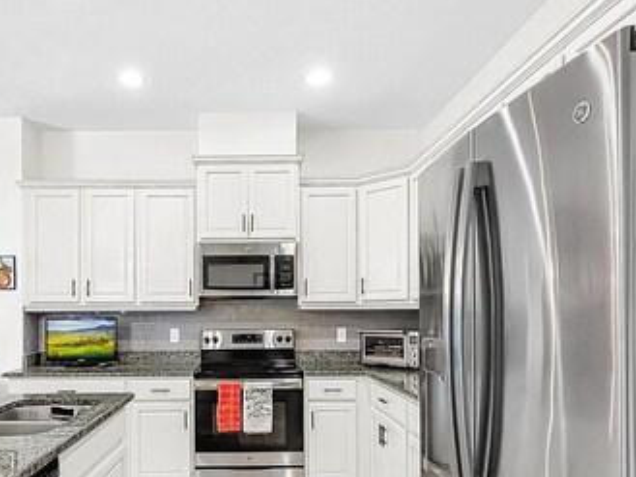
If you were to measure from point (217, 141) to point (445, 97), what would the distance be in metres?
1.64

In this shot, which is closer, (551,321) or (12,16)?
(551,321)

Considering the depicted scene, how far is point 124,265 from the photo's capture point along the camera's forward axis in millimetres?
4298

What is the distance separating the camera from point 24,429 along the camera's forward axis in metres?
2.19

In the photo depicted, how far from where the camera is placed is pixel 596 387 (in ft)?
3.74

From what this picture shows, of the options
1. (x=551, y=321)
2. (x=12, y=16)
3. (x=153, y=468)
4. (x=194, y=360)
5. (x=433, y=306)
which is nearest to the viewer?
(x=551, y=321)

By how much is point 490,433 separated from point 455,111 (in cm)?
314

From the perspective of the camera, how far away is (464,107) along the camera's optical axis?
4.02 metres

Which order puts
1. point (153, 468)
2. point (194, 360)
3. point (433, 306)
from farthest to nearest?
point (194, 360), point (153, 468), point (433, 306)

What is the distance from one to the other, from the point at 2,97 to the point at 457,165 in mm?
3487

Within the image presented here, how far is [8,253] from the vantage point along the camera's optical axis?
13.7 ft

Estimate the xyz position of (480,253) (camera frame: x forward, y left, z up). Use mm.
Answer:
(1507, -392, -47)

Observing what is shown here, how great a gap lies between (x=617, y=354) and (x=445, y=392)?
2.13ft

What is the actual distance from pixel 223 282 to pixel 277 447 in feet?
4.12

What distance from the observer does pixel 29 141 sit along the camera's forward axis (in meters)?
4.45

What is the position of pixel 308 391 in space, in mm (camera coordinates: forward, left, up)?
(4032, 78, -1085)

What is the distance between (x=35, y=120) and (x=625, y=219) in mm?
4396

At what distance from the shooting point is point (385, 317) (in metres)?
4.76

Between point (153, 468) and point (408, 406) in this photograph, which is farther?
point (153, 468)

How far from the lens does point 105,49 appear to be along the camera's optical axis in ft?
10.9

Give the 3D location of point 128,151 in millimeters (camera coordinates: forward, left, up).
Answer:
(4754, 1572, 703)

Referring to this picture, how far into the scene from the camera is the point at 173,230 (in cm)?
437

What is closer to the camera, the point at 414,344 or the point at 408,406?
the point at 408,406
